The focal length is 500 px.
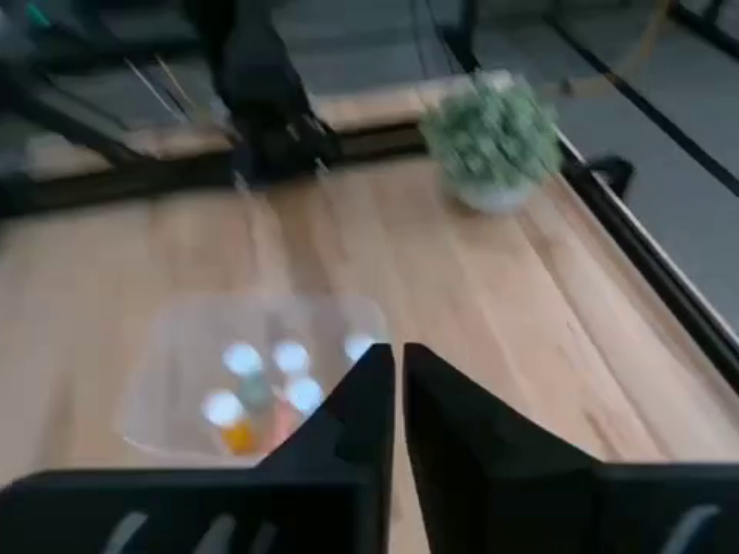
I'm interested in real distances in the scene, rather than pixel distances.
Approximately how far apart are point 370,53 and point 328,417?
282.5 cm

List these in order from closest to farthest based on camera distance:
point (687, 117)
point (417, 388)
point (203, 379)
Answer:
point (417, 388) < point (203, 379) < point (687, 117)

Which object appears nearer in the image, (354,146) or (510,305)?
(510,305)

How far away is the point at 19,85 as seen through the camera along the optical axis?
0.516 metres

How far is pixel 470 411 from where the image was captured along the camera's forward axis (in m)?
0.072

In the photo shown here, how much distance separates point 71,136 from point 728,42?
317.9 centimetres

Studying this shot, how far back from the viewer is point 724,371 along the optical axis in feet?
1.522

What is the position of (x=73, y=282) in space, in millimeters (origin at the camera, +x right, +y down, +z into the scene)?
(-329, 6, 542)

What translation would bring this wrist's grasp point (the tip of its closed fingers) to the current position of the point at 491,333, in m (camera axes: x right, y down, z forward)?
(0.112, 0.037, 0.384)

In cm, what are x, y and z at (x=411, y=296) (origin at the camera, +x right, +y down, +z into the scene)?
(4.4, 2.0, 52.5)

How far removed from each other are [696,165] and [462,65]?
3.835 ft

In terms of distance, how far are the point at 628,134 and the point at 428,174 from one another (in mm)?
1846

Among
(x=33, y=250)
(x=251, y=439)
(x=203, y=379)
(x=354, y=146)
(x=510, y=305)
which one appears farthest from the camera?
(x=354, y=146)

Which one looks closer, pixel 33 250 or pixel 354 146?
pixel 33 250

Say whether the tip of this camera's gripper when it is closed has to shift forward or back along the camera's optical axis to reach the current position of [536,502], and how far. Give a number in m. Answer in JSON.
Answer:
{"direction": "back", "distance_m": 0.065}

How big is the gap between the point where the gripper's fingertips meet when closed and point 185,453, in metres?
0.370

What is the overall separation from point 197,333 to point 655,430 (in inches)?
16.79

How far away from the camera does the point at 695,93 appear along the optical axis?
2.335 metres

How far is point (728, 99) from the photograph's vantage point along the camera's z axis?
2295 millimetres

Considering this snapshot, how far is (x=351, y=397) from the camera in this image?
0.077 m

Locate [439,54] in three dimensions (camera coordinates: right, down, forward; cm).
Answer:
(36.2, -115.7, 259.9)

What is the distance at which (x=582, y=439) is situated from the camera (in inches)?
16.63

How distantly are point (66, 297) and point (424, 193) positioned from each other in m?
0.429

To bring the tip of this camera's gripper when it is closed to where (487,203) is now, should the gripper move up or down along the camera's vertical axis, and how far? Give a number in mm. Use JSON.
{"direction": "up", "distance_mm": 102}

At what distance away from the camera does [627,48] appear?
2.616 m

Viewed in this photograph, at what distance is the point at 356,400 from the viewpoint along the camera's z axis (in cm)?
7.6

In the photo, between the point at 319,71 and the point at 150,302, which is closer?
the point at 150,302
